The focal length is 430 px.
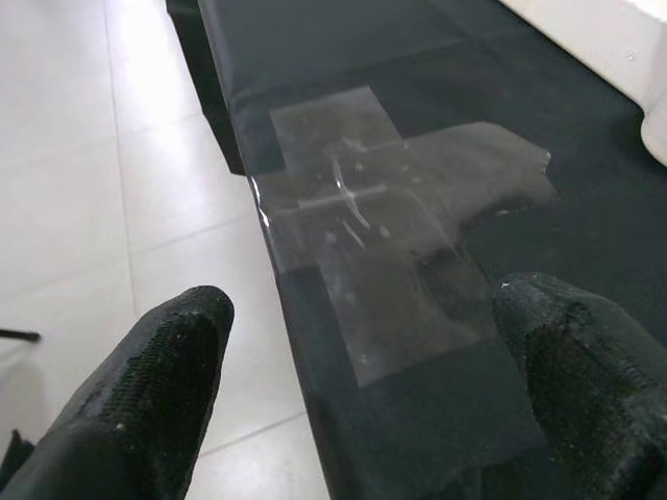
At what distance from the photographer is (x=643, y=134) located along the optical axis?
0.220 m

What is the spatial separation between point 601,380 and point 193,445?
0.228ft

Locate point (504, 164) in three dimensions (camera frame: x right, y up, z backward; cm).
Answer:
(9.1, 4.6, -22.5)

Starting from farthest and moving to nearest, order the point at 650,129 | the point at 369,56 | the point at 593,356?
1. the point at 369,56
2. the point at 650,129
3. the point at 593,356

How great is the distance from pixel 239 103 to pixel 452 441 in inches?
9.35

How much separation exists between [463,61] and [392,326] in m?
0.205

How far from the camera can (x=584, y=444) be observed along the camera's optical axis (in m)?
0.069

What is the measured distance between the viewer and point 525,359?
8.5 centimetres

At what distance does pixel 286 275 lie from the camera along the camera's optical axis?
0.629 ft

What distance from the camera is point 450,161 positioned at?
22.9 cm

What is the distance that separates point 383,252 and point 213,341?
0.120 meters

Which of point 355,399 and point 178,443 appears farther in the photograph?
point 355,399

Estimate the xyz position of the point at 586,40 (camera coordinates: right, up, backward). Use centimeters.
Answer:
(15.2, 12.8, -25.3)

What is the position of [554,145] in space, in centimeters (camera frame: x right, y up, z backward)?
(12.0, 5.8, -22.9)

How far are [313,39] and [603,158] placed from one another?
0.718 ft

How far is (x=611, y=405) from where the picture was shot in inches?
2.43

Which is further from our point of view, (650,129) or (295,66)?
(295,66)

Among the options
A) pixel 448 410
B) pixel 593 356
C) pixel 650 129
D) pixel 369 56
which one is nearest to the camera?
pixel 593 356

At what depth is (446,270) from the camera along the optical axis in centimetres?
18.8

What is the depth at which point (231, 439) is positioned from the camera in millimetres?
785

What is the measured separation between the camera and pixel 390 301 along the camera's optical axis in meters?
0.180

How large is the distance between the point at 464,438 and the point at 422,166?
0.139 meters

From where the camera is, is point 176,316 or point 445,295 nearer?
point 176,316
